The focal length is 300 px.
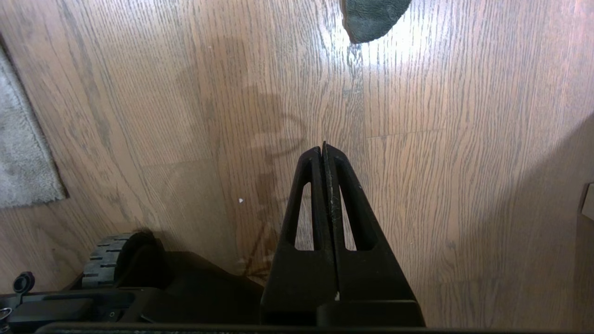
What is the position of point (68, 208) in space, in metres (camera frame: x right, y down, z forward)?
(-0.414, 0.079, 0.544)

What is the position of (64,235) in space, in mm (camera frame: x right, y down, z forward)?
(-439, 134, 566)

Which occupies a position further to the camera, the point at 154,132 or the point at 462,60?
the point at 154,132

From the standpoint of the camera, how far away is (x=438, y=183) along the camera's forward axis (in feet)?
1.652

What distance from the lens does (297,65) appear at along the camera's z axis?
0.440 metres

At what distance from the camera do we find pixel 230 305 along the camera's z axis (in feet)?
1.619

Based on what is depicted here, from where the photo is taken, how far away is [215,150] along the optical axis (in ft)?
1.615

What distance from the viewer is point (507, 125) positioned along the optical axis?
1.533ft

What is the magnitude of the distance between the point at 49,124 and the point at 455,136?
659 millimetres

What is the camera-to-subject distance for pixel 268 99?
1.507 feet

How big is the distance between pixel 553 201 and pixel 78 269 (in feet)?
2.972

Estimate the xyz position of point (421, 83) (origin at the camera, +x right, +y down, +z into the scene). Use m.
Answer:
(0.190, -0.124, 0.446)

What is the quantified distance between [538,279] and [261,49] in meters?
0.674

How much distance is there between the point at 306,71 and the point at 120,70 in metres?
0.282

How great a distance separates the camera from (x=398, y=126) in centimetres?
46.9

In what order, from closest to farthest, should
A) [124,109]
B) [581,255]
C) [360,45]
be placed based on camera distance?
[360,45]
[124,109]
[581,255]

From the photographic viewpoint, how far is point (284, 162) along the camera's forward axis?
1.624 ft

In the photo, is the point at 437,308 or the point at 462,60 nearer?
the point at 462,60

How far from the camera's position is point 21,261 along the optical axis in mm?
594

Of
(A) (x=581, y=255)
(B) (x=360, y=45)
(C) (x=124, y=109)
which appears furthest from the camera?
(A) (x=581, y=255)

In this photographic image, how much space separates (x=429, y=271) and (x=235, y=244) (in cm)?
37.8

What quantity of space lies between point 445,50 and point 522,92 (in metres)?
0.143

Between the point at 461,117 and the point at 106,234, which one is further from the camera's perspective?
the point at 106,234
